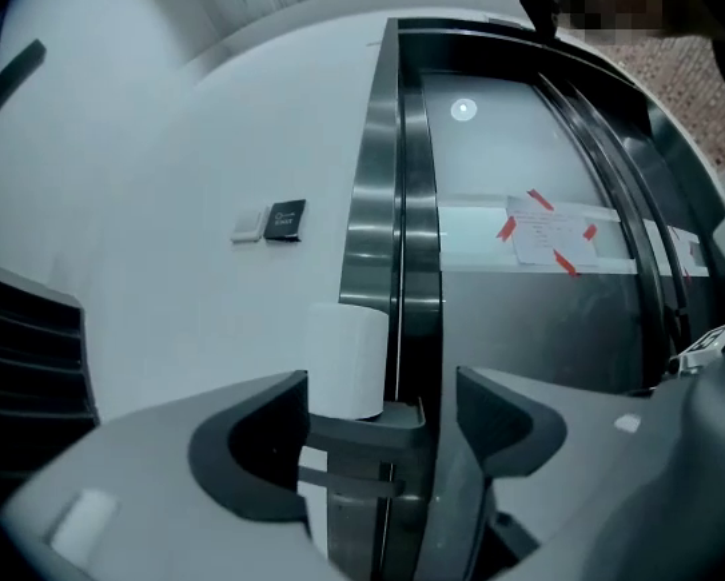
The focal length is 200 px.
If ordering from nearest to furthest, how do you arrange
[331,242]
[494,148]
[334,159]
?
1. [331,242]
2. [334,159]
3. [494,148]

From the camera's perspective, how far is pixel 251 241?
410 millimetres

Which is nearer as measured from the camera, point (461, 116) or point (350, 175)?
point (350, 175)

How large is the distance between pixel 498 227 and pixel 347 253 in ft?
1.479

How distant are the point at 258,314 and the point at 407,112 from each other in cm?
90.5

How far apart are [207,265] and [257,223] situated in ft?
0.555

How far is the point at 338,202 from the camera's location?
377 millimetres

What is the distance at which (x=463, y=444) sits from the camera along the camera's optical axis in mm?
391

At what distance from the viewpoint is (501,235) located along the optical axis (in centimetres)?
46.6

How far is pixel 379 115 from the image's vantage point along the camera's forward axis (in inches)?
14.45

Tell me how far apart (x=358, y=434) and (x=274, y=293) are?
0.287 metres

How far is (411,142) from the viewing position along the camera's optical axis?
59.1 cm

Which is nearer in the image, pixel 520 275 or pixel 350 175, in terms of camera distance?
pixel 350 175

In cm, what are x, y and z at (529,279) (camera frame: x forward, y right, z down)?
(42.5, 43.3, -2.0)

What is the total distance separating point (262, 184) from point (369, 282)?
0.397 metres

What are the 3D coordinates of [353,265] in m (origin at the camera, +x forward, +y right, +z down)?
(0.297, -0.014, -0.037)

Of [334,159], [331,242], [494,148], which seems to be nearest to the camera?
[331,242]

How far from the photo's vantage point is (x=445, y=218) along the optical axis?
1.691 ft

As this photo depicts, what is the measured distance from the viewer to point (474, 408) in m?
0.092

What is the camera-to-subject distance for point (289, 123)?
0.496 meters

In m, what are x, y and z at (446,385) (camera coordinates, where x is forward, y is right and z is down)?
(0.432, 0.193, 0.228)

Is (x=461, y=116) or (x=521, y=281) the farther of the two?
(x=461, y=116)

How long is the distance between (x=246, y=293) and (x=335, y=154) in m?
0.367
